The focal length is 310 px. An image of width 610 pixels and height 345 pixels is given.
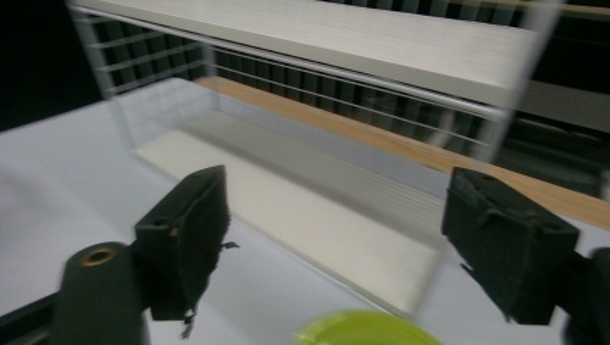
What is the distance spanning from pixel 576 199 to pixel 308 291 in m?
0.368

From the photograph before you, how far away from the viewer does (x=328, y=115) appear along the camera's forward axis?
1.863ft

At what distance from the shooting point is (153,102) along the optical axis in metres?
0.572

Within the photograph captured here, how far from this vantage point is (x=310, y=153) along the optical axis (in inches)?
16.65

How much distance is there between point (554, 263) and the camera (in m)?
0.063

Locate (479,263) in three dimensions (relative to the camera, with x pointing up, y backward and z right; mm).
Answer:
(-23, -79, 45)

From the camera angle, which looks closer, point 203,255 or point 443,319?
point 203,255

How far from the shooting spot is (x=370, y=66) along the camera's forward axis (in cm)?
21.9

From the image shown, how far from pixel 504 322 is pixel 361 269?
0.390 ft

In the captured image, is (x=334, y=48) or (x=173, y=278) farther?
(x=334, y=48)

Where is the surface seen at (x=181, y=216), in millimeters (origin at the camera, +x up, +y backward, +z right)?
(-10, -69, -27)

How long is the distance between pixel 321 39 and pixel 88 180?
338mm

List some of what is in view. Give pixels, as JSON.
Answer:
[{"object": "green lid", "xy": [367, 331]}]

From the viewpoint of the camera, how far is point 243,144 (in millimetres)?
438

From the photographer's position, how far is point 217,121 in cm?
49.0

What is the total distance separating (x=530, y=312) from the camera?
6.7 centimetres

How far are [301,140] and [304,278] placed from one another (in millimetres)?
231

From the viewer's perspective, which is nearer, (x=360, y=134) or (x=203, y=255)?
(x=203, y=255)
